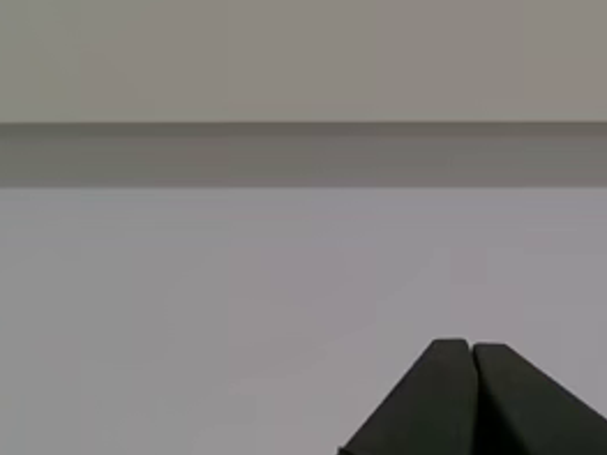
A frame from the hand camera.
Work out how far the point at [81, 285] is from the camera's viewpoint. No need to be exact. Don't use digits. Sixty centimetres
Estimate the distance from the camera to the point at [476, 257]. No need to be exact. Don't use digits. Fifty-six centimetres
Tell me the distance from the viewpoint to the point at [5, 222]. No need to be exact. Don't use digits. Fifty-nine centimetres
Tell me if the point at [536, 70] is beyond 20 centimetres from the camera. Yes
